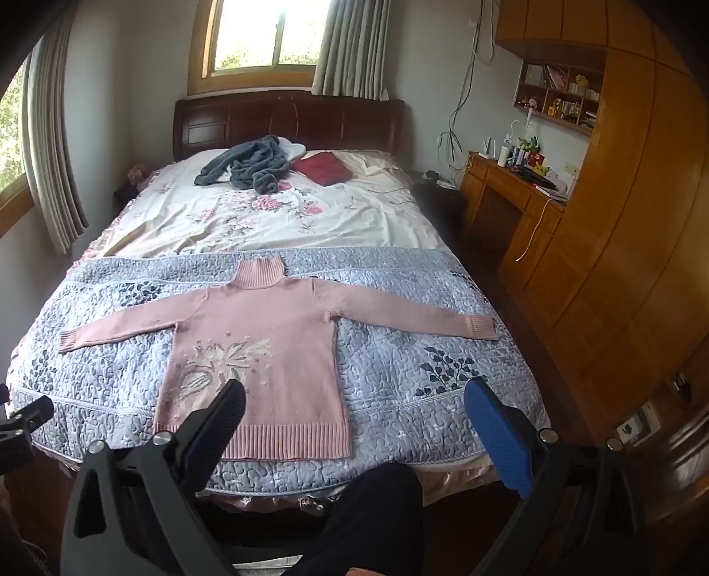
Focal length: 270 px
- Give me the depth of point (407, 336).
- Roughly 70.7 centimeters.
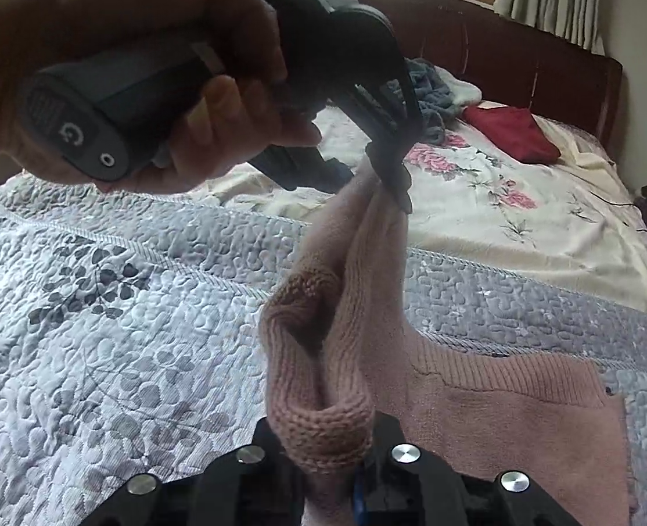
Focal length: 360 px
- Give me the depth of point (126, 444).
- Roughly 23.7 centimeters.
